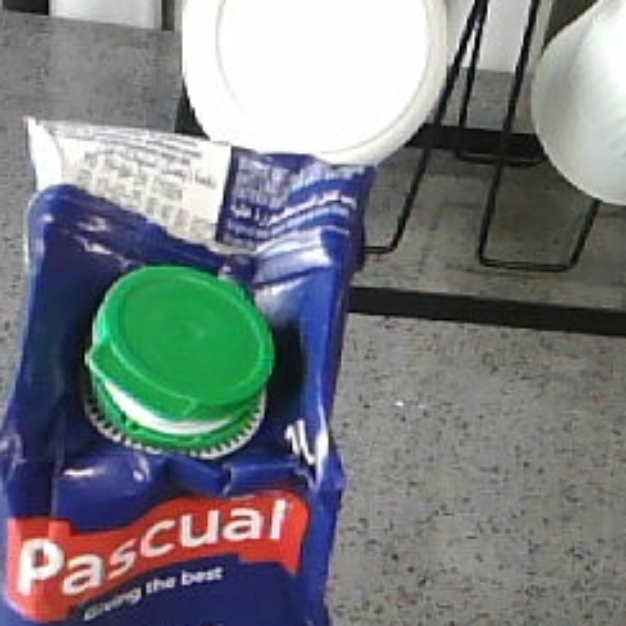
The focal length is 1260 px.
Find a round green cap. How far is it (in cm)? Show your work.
Location: (183, 350)
Opposite edges: (94, 332), (264, 381)
Size in the image = √((264 − 94)² + (381 − 332)²) = 177 px
Actual size ≈ 2.9 cm
Depth = focal length × actual size ÷ size in the image = 1260 × 2.9 ÷ 177 = 20.6 cm
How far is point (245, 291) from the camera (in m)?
0.229
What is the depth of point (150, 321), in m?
0.207
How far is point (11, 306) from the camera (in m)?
0.482
